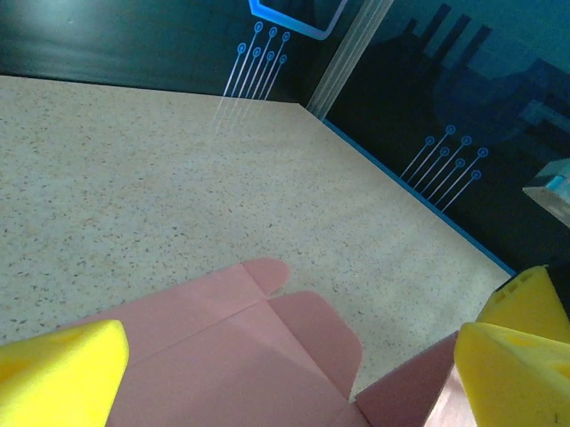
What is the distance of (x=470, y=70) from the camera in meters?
0.63

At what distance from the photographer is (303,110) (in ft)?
2.49

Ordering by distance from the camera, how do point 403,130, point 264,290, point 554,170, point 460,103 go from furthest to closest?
1. point 403,130
2. point 460,103
3. point 264,290
4. point 554,170

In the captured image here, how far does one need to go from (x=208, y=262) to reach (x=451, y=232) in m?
0.48

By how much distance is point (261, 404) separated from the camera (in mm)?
224

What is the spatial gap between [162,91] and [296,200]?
0.859ft

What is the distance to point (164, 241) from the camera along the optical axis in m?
0.29

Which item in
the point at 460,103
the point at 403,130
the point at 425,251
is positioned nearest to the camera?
the point at 425,251

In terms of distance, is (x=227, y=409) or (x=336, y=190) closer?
(x=227, y=409)

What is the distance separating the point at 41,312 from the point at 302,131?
1.743 feet

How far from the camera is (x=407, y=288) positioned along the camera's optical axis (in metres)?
0.41

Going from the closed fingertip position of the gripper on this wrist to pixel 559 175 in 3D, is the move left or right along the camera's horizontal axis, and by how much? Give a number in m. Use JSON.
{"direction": "right", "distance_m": 0.145}

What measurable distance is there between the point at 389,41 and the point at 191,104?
44.2cm

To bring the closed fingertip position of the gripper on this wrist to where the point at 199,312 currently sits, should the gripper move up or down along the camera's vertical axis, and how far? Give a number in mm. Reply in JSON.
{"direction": "down", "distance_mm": 39}

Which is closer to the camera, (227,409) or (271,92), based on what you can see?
(227,409)

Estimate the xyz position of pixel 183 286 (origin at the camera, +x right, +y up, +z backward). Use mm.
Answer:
(-78, -57, -265)

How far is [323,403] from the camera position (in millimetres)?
245

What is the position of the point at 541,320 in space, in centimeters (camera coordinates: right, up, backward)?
(17.4, -7.3, -23.3)

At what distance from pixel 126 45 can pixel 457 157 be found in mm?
595

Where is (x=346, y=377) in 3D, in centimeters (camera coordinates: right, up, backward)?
(4.8, -13.0, -27.1)

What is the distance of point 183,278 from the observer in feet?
0.89

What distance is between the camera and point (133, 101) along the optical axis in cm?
44.3

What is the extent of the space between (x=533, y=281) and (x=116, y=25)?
1.616ft

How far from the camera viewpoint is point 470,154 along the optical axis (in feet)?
2.15

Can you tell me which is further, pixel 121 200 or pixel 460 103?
pixel 460 103

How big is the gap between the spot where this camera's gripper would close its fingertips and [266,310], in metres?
0.20

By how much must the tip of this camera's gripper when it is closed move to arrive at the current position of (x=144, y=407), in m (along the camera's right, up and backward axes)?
(-0.080, -0.075, -0.099)
